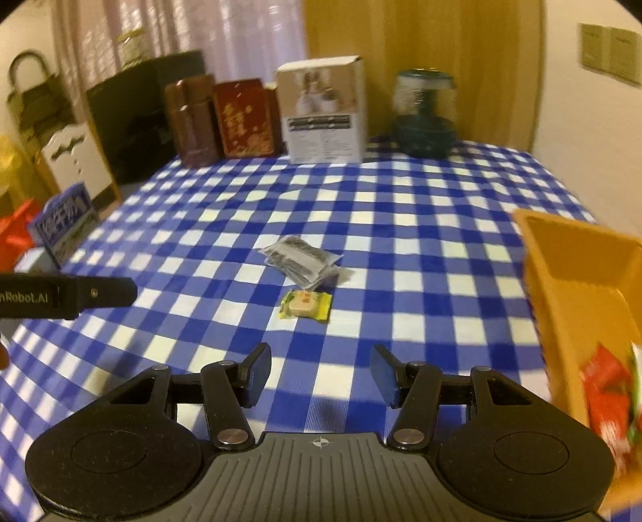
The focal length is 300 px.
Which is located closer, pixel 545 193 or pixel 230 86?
pixel 545 193

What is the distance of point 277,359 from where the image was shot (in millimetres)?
238

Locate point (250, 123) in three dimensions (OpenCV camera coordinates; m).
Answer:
(-0.133, -0.300, 0.519)

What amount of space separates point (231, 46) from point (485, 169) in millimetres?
1387

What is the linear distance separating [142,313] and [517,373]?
36.9cm

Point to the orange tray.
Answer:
(578,281)

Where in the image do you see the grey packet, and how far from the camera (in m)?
[303, 262], 0.291 m

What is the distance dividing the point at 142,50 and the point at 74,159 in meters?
0.740

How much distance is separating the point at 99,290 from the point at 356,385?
0.187m

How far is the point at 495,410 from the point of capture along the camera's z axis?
61 millimetres

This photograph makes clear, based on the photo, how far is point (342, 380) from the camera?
219 mm

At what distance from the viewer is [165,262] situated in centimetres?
34.8

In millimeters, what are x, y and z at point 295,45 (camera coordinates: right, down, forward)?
(-113, -1095, 1110)

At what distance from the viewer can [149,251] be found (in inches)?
14.53

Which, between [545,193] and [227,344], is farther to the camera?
[545,193]

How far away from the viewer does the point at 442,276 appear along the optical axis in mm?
288

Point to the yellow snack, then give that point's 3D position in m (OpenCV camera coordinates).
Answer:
(306, 304), at (-0.012, 0.024, 0.265)

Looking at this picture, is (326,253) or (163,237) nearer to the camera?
(326,253)

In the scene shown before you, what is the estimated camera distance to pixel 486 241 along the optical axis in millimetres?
322

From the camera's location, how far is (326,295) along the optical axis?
0.917 ft
